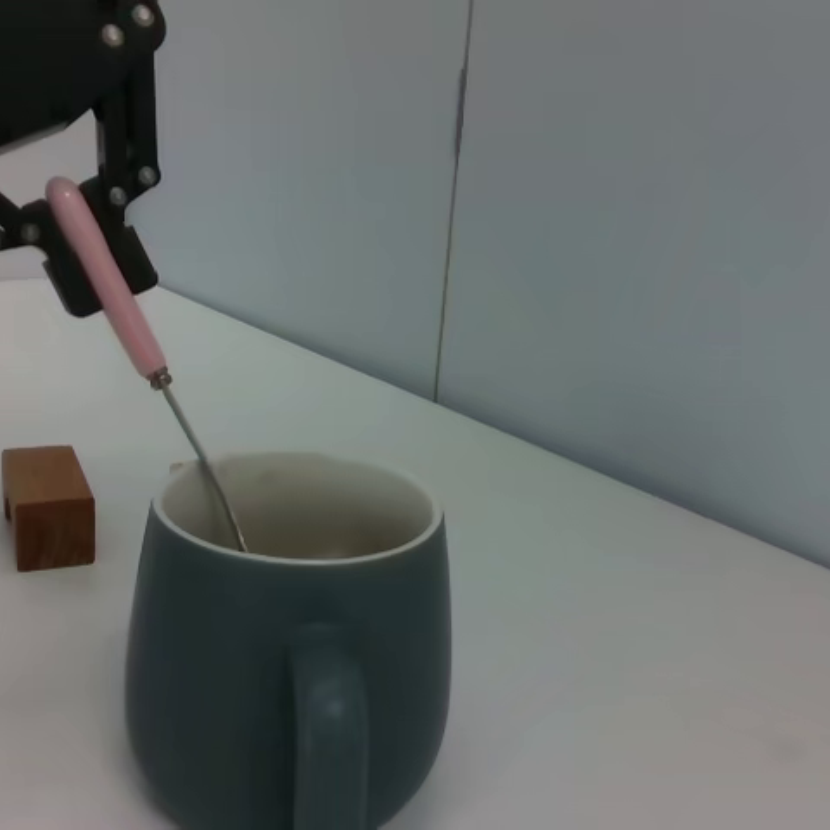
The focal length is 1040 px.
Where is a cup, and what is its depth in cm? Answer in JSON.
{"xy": [291, 661], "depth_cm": 24.0}
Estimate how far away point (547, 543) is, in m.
0.478
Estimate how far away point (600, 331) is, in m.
0.562
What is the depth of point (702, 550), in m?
0.486
